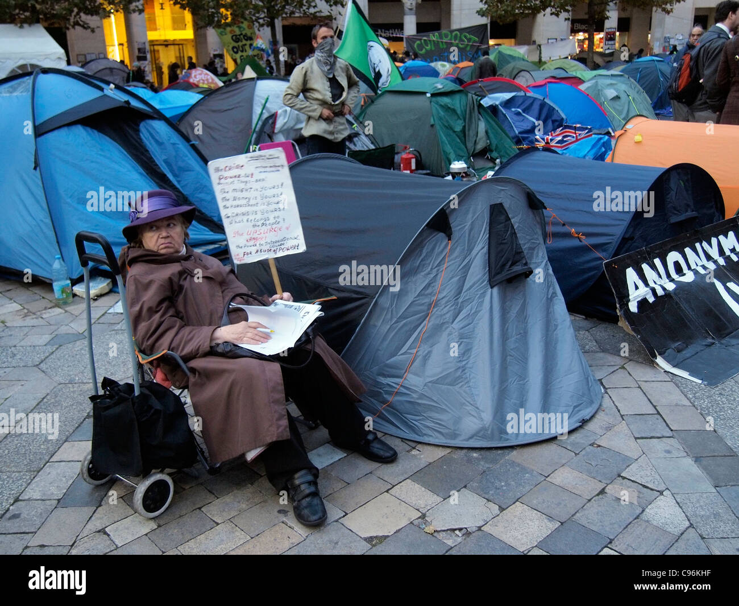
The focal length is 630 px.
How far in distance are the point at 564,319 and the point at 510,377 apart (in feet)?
1.70

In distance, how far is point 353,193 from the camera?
12.5ft

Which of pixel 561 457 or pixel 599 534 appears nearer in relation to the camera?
pixel 599 534

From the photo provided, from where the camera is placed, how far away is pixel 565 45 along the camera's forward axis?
2256 cm

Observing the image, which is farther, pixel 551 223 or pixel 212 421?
pixel 551 223

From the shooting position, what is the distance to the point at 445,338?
129 inches

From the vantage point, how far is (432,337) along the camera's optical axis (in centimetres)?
331

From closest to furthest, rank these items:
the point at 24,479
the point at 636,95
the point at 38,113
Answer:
the point at 24,479, the point at 38,113, the point at 636,95

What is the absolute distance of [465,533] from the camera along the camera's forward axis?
8.45 feet

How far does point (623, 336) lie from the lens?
14.5 feet

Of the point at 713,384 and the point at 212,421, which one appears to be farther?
the point at 713,384

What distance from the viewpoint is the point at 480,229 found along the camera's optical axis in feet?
11.0

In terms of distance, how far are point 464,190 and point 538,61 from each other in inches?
800

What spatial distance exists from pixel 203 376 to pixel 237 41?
52.5 feet

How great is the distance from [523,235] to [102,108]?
14.1 ft

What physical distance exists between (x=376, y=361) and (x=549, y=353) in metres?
0.94

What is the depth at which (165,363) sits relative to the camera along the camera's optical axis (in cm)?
281

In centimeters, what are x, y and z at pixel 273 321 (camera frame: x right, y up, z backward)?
(-46, -9, -298)

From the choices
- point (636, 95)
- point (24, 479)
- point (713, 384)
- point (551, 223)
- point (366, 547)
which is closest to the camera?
point (366, 547)

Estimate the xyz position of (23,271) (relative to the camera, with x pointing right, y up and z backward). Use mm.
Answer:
(-3201, 289, -5789)

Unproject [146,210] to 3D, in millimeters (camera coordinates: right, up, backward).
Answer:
(-1036, 431, -2916)

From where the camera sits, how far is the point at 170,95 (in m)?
9.75

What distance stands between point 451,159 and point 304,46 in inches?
1051
